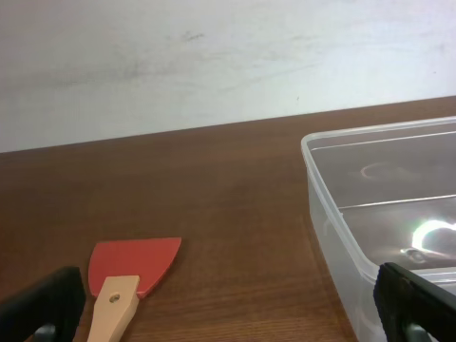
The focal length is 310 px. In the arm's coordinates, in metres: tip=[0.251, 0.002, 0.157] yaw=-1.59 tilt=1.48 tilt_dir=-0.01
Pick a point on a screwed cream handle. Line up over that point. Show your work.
Screwed cream handle: at (118, 299)
Where the gripper would land: below the picture
Error right in the picture ≈ -0.119 m
Error up in the picture ≈ 0.113 m
Picture right, in the arm's axes = (cos(yaw), sin(yaw)) = (cos(-1.59), sin(-1.59)) = (-0.019, -1.000)
Picture up, in the arm's axes = (-sin(yaw), cos(yaw)) = (1.000, -0.019)
Move = error right × picture right + error up × picture up = -0.119 × (-0.019, -1.000) + 0.113 × (1.000, -0.019) = (0.115, 0.117) m
Goal = tip + move = (0.251, 0.002) + (0.115, 0.117) = (0.366, 0.119) m
Length of the move = √(0.115² + 0.117²) = 0.164 m
Lined up to begin with (within 0.02 m)? 0.164 ≥ 0.02, so no
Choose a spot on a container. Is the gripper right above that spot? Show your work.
Container: at (422, 184)
Where the gripper would land: below the picture
Error right in the picture ≈ 0.205 m
Error up in the picture ≈ 0.229 m
Picture right, in the arm's axes = (cos(yaw), sin(yaw)) = (cos(-1.59), sin(-1.59)) = (-0.019, -1.000)
Picture up, in the arm's axes = (-sin(yaw), cos(yaw)) = (1.000, -0.019)
Move = error right × picture right + error up × picture up = 0.205 × (-0.019, -1.000) + 0.229 × (1.000, -0.019) = (0.225, -0.209) m
Goal = tip + move = (0.251, 0.002) + (0.225, -0.209) = (0.476, -0.207) m
Length of the move = √(0.225² + (-0.209)²) = 0.307 m
Lined up (within 0.02 m)? 0.307 ≥ 0.02, so no
